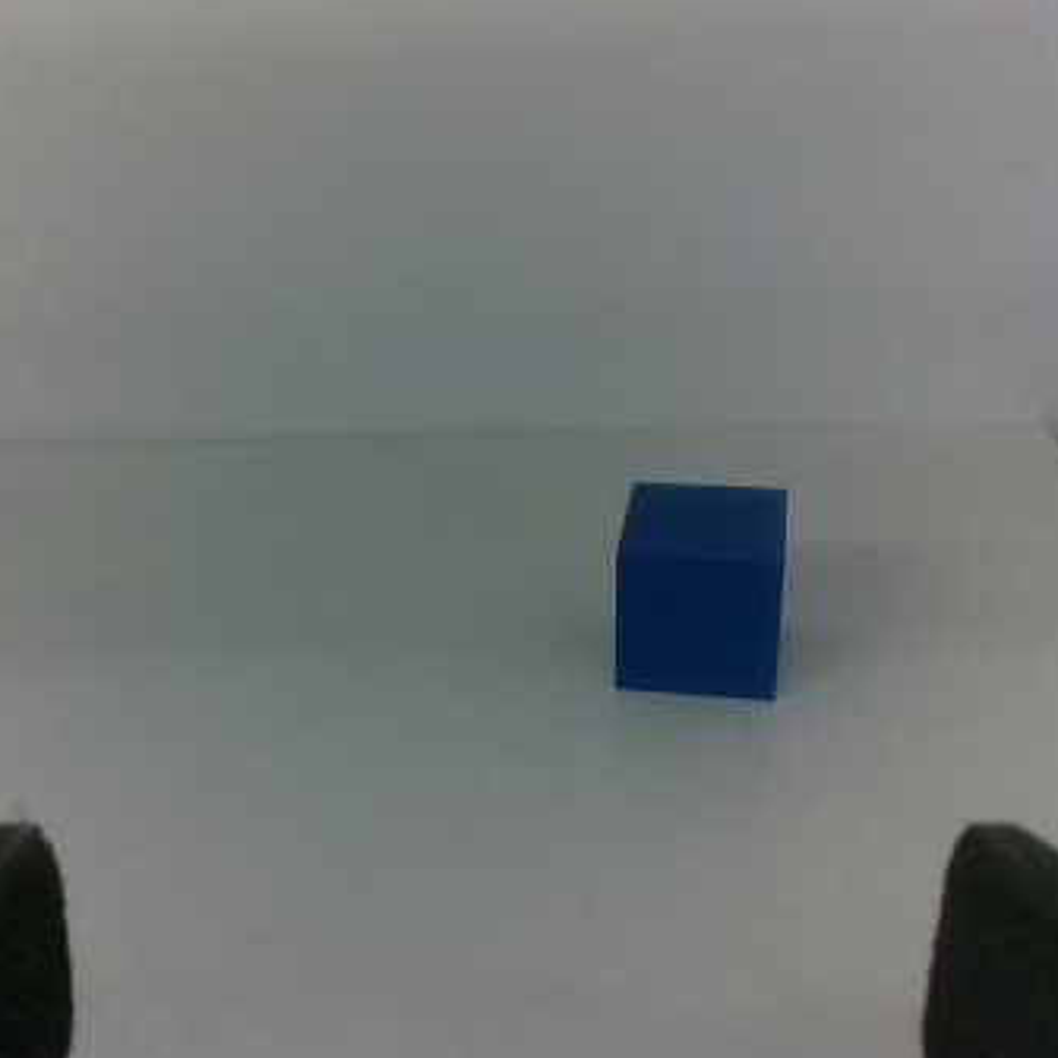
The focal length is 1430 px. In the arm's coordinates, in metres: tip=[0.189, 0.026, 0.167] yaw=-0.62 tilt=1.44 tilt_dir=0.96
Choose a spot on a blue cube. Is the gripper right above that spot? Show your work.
Blue cube: pixel (709, 532)
Where the gripper would land: below the picture
Gap right in the picture ≈ 0.077 m
Gap up in the picture ≈ 0.303 m
Picture right, in the arm's axes = (cos(yaw), sin(yaw)) = (cos(-0.62), sin(-0.62)) = (0.814, -0.581)
Picture up, in the arm's axes = (-sin(yaw), cos(yaw)) = (0.581, 0.814)
Move = gap right × picture right + gap up × picture up = 0.077 × (0.814, -0.581) + 0.303 × (0.581, 0.814) = (0.239, 0.202) m
Target = tip + move = (0.189, 0.026) + (0.239, 0.202) = (0.428, 0.228) m
Distance to move = √(0.239² + 0.202²) = 0.313 m
Lined up (within 0.02 m)? 0.313 ≥ 0.02, so no
